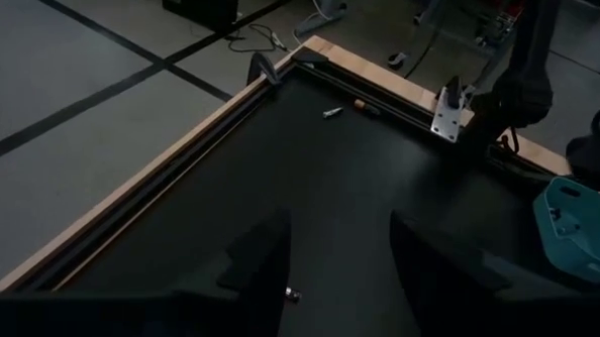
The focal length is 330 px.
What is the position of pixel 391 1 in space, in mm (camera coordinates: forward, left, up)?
(3440, -979, 1789)

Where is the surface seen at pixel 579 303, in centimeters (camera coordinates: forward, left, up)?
(4.0, -3.5, -1.7)

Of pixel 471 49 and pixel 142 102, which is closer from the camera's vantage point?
pixel 142 102

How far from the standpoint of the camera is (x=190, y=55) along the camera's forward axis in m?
2.040

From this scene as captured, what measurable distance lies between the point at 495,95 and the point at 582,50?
4.405m

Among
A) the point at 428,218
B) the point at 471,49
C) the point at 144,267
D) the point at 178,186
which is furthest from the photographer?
the point at 471,49

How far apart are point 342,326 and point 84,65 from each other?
1.982m

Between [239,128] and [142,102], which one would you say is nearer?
[239,128]

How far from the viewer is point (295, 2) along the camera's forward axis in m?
2.940

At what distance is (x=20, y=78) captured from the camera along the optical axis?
1.591m

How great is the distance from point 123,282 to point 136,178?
119mm

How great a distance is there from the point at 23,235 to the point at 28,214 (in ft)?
0.278

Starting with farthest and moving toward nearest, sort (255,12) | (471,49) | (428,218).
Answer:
(471,49), (255,12), (428,218)

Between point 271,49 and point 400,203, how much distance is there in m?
2.068

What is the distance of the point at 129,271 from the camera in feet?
1.098

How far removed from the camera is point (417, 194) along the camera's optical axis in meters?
0.504

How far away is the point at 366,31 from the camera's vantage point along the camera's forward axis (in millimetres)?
2793

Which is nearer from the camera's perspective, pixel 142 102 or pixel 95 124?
pixel 95 124

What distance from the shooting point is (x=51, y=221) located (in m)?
1.177

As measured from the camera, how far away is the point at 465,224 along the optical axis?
0.485 metres

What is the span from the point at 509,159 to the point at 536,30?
0.753ft

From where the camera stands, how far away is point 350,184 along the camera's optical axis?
0.483 metres

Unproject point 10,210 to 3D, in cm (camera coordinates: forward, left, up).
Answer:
(117.4, 102.1, -14.8)
